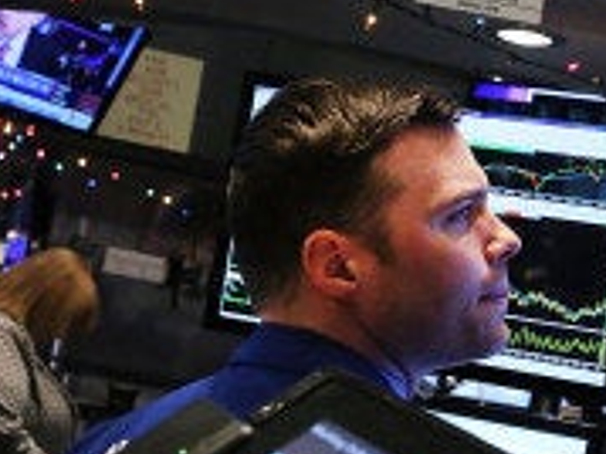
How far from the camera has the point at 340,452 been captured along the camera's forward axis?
3.35 feet

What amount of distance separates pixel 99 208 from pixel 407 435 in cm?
868

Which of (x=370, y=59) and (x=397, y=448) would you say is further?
(x=370, y=59)

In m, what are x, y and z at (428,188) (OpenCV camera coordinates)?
(0.16, -0.05, 2.12)

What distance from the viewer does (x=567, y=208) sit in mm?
2707

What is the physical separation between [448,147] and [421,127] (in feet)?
0.15

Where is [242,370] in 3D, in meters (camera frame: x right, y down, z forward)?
(-0.08, 0.18, 2.04)

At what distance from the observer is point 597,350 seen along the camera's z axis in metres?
2.67

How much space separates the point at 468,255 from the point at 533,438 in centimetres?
69

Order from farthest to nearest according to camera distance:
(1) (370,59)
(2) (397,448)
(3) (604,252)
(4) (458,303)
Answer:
(1) (370,59) > (3) (604,252) > (4) (458,303) > (2) (397,448)

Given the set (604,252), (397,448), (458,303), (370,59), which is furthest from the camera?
(370,59)

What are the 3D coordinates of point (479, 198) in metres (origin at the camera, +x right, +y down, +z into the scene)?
(0.23, -0.04, 2.15)

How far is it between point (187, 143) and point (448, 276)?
7.10 meters

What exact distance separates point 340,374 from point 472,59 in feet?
16.9

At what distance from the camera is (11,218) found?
401 inches

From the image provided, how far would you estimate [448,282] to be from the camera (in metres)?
2.09

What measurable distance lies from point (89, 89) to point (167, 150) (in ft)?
5.17

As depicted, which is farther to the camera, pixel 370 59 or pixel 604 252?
pixel 370 59

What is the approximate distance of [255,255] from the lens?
225cm

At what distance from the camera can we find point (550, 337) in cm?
272

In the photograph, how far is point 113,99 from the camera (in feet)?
26.5

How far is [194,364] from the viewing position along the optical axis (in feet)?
28.9
